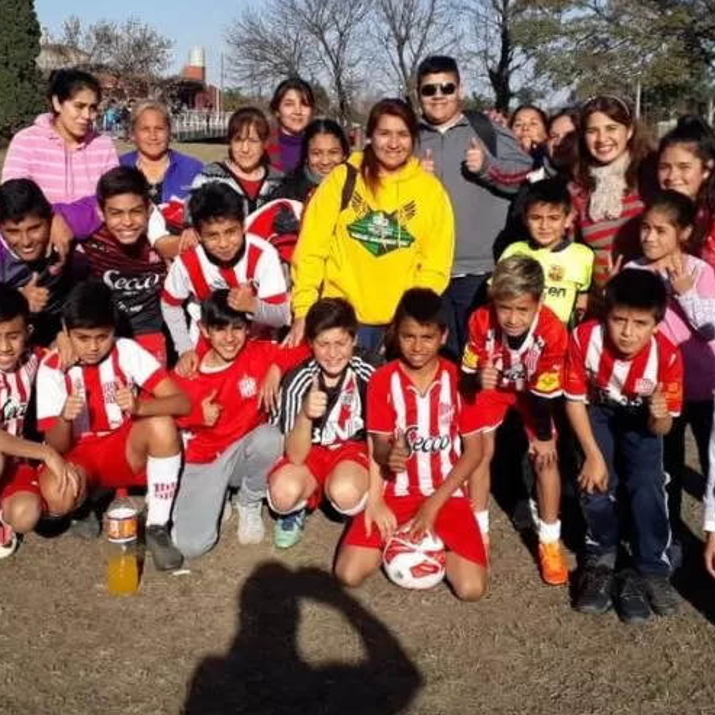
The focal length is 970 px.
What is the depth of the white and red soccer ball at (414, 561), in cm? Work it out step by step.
Opposite edges: (382, 561), (445, 561)
Physical size ~ 25.6 cm
Size in pixels = 445 - 382 = 63 px
Distance from the camera = focal length * physical size / size in pixels = 970 * 25.6 / 63 = 394.2 cm
